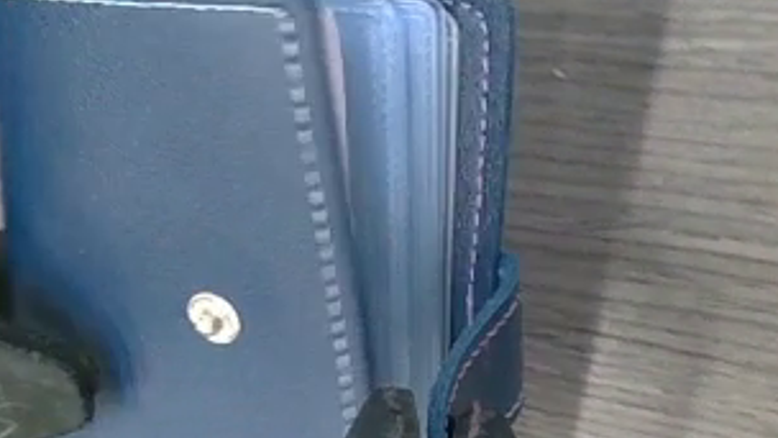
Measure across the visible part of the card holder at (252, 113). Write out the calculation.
Physical size ≈ 7.9 cm
Edge pixels: (10, 265), (502, 252)
Apparent size = √((502 − 10)² + (265 − 252)²) = 492 px
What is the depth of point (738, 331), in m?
0.199
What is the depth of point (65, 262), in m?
0.173
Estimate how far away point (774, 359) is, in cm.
19.6
